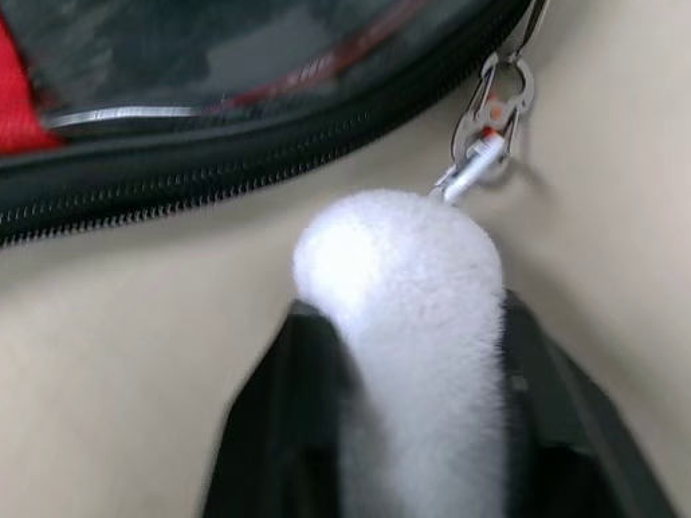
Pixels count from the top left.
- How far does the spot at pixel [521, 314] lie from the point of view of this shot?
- The camera is 8.0cm from the spot at pixel [521, 314].
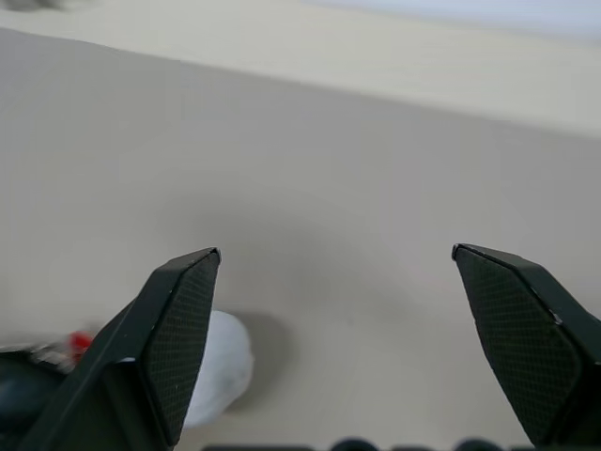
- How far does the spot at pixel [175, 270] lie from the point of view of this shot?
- The camera is 8.0cm from the spot at pixel [175, 270].
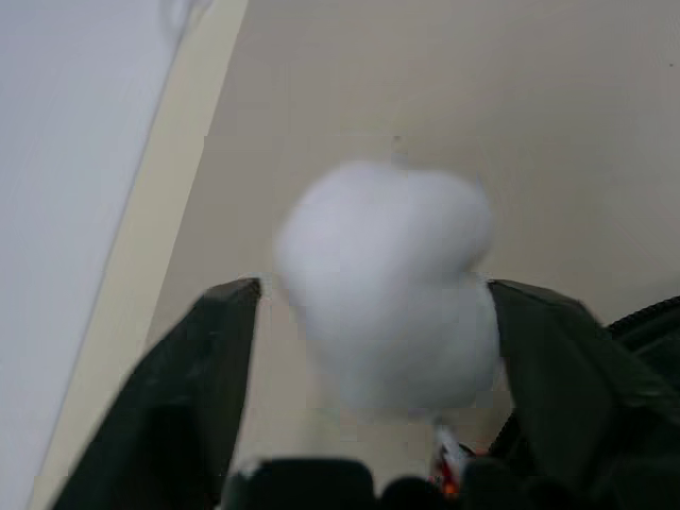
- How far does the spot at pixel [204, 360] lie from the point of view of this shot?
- The camera is 6.5cm from the spot at pixel [204, 360].
